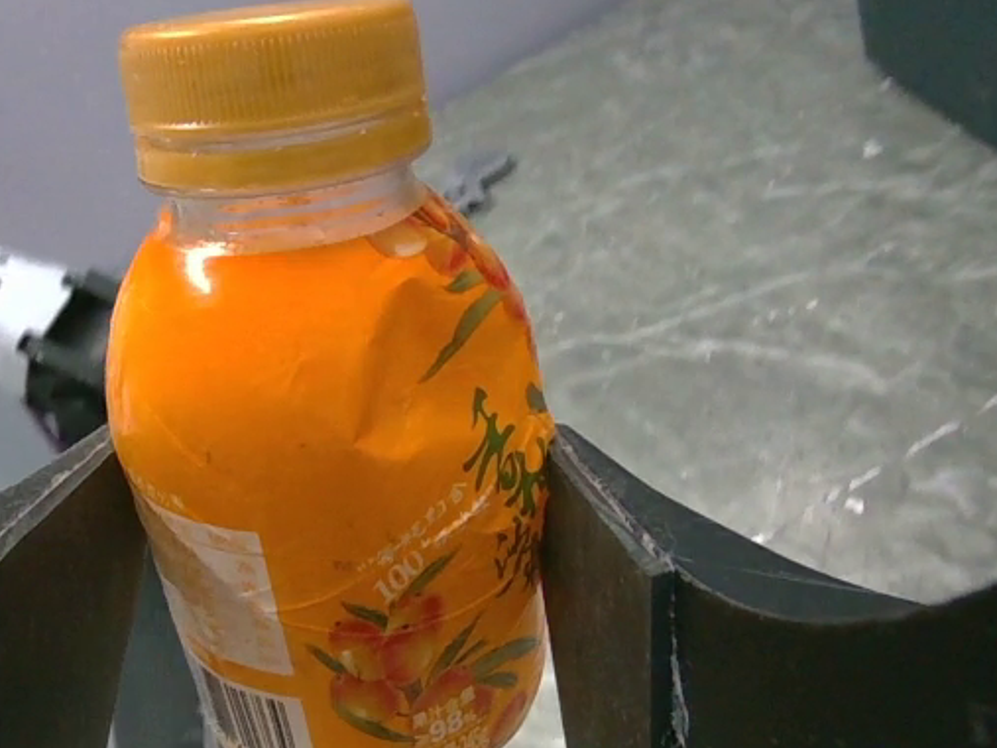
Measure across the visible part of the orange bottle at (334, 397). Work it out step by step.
Actual span ≈ 5.8 cm
Edge pixels: (118, 452), (534, 347)
Span in pixels = √((534 − 118)² + (452 − 347)²) = 429 px
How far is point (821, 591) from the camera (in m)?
0.074
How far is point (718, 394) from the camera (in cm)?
45.2
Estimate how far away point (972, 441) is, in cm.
38.1
